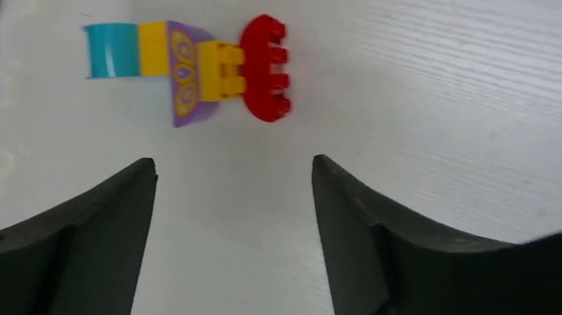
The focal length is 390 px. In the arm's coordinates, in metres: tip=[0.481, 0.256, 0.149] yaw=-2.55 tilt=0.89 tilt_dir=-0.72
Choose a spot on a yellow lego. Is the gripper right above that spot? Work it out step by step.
Yellow lego: pixel (220, 57)
Spot straight below the gripper: (293, 137)
Offset right in the picture ≈ -0.027 m
Offset up in the picture ≈ 0.048 m
Picture right, in the arm's axes = (cos(yaw), sin(yaw)) = (cos(-2.55), sin(-2.55)) = (-0.830, -0.558)
Picture up, in the arm's axes = (-sin(yaw), cos(yaw)) = (0.558, -0.830)
Move = offset right × picture right + offset up × picture up = -0.027 × (-0.830, -0.558) + 0.048 × (0.558, -0.830) = (0.049, -0.025) m
Goal = tip + move = (0.481, 0.256) + (0.049, -0.025) = (0.530, 0.231) m
Distance to move = √(0.049² + (-0.025)²) = 0.055 m
Lined up (within 0.02 m)? 0.055 ≥ 0.02, so no
